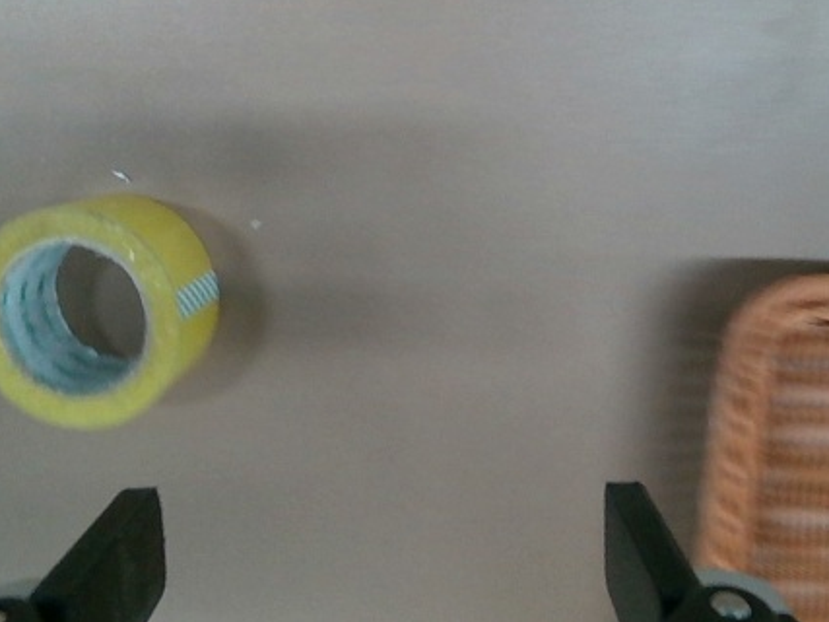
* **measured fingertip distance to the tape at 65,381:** 10.0 in
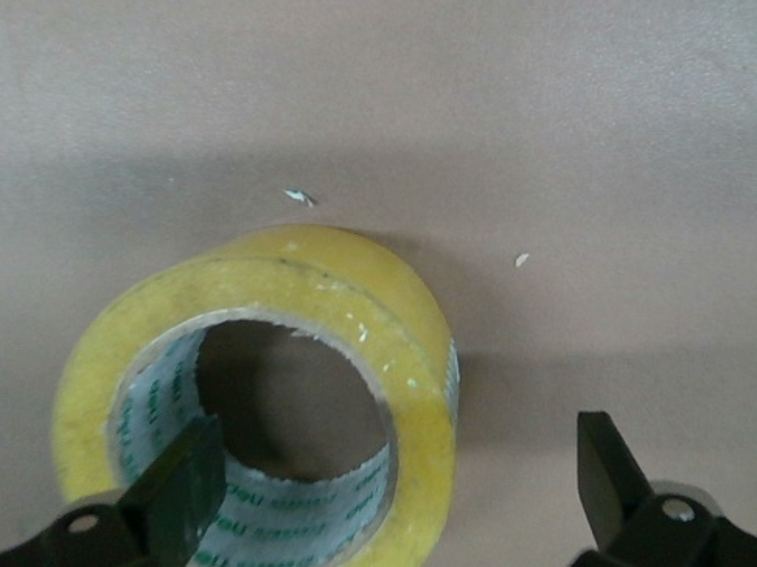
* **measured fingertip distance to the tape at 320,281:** 2.0 in
